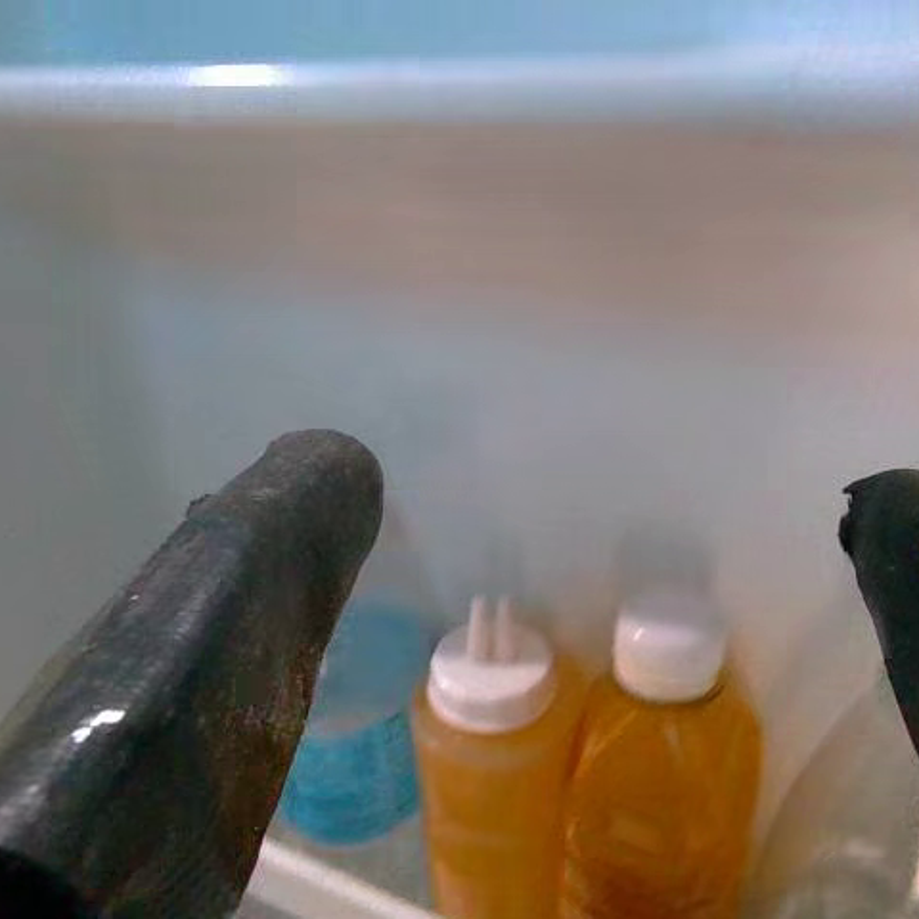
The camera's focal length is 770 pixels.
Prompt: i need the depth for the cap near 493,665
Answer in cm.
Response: 23.0

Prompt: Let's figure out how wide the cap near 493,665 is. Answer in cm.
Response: 3.7

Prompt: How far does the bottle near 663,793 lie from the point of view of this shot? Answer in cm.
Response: 21.1

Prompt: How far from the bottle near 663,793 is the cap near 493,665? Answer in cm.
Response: 6.0

